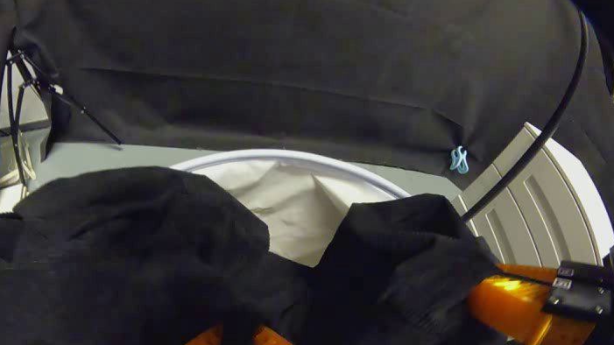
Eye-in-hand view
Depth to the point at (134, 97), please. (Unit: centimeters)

Approx. 71.1 cm.

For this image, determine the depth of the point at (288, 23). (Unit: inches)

Approx. 25.9 in.

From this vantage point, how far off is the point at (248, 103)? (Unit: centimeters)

Approx. 84.2 cm.

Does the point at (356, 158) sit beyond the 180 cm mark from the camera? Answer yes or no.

No.

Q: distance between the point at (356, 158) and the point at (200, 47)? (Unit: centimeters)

Approx. 73.0 cm.

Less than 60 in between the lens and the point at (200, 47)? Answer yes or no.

Yes.

